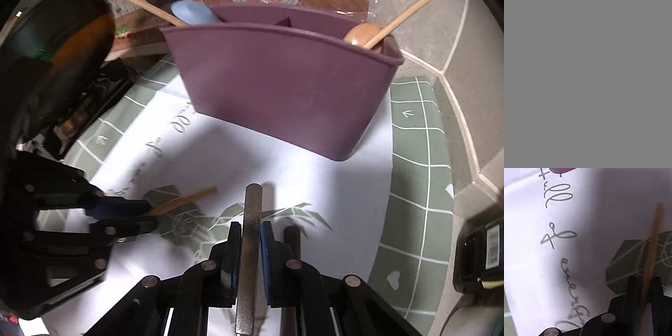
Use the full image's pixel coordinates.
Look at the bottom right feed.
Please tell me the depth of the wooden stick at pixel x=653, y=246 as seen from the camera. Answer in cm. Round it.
13 cm.

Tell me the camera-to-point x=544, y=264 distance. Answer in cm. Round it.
15 cm.

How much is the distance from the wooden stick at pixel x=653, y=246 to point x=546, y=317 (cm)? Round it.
10 cm.

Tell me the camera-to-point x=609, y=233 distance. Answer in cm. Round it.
14 cm.

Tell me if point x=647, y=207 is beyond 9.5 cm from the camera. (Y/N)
Y.

